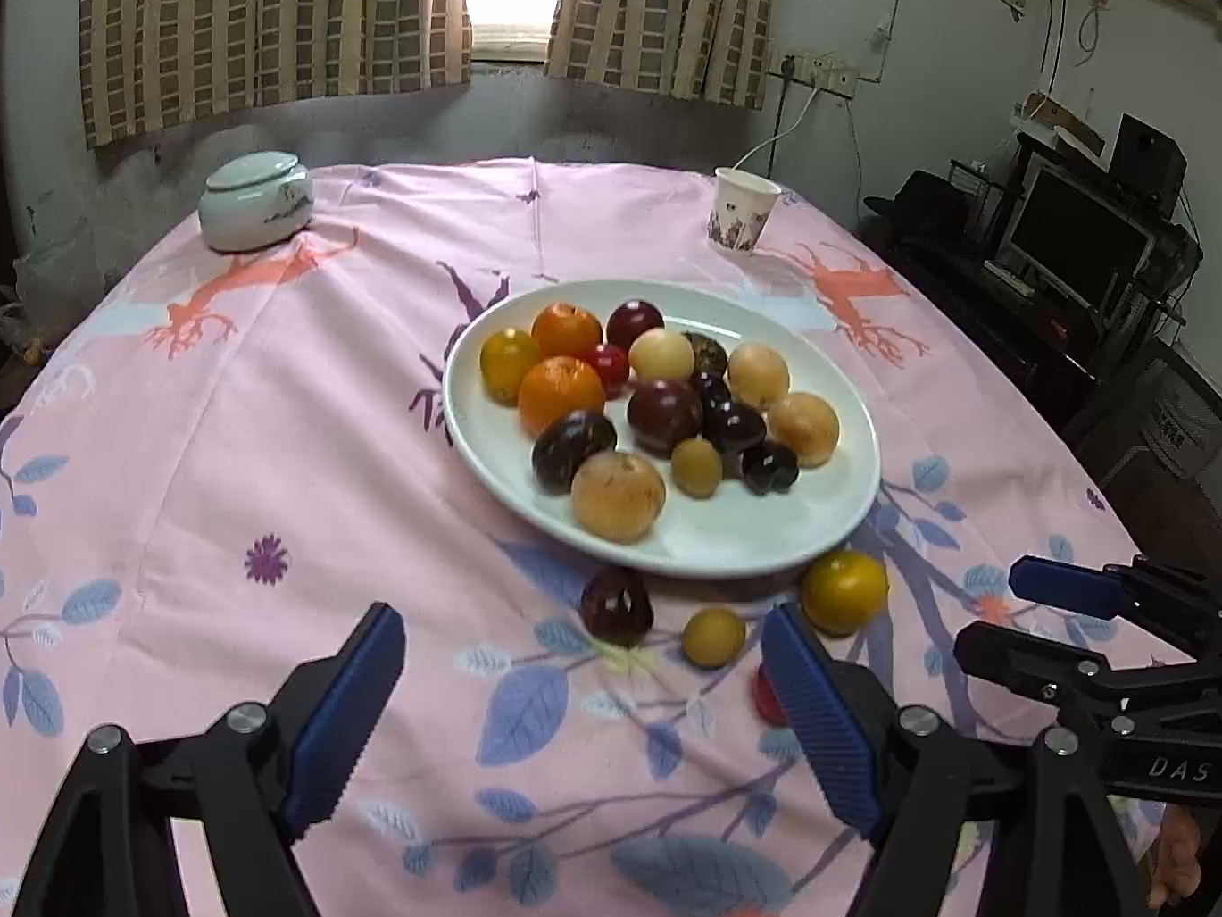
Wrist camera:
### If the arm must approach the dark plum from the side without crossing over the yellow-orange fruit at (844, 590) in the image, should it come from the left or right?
left

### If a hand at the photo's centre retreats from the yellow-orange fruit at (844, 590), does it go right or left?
left

